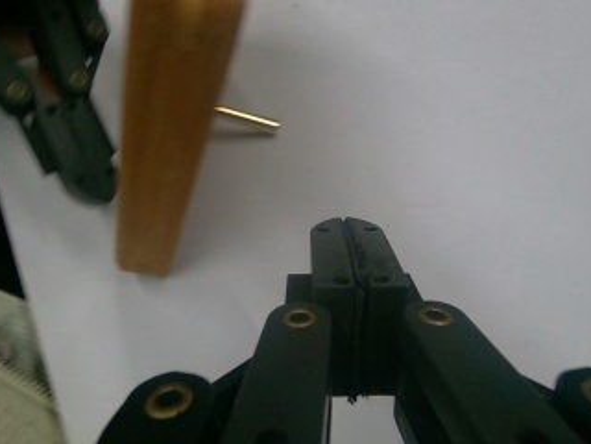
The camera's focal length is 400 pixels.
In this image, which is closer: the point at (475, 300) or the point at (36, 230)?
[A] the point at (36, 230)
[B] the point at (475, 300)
[B] the point at (475, 300)
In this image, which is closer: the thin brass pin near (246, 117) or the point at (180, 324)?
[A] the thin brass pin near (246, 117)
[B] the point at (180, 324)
[B] the point at (180, 324)
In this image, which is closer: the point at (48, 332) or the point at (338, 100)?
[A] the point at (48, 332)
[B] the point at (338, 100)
[A] the point at (48, 332)
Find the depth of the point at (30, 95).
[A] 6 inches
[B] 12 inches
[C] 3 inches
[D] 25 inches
[A] 6 inches
